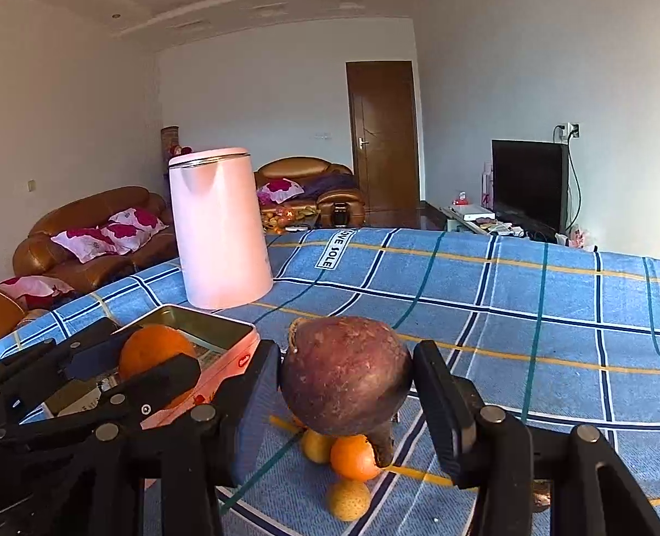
Prompt: What's the range from the camera to pixel (x=350, y=221)?
[1] 338 centimeters
[2] 155 centimeters
Response: [1] 338 centimeters

Prompt: closer one? pixel (x=348, y=118) / pixel (x=337, y=222)
[1] pixel (x=348, y=118)
[2] pixel (x=337, y=222)
Response: [2] pixel (x=337, y=222)

Prompt: What's the straight distance from pixel (x=513, y=405) over to pixel (x=348, y=118)?
[1] 436 centimeters
[2] 705 centimeters
Response: [1] 436 centimeters

Prompt: How far off is pixel (x=520, y=442) from whoever took this picture?
[1] 6 centimeters
[2] 3 centimeters
[3] 1 centimeter
[4] 2 centimeters
Response: [1] 6 centimeters

Prompt: How far is pixel (x=513, y=405) from me, looking through this camera?
[1] 47 centimeters
[2] 23 centimeters
Response: [2] 23 centimeters

Prompt: How far is pixel (x=191, y=291) from me, looking through this camera?
[1] 47 centimeters
[2] 23 centimeters
Response: [1] 47 centimeters

Prompt: Tell me how far into the scene pixel (x=277, y=316) sits, measured from the camera.
[1] 41 centimeters
[2] 19 centimeters
Response: [1] 41 centimeters

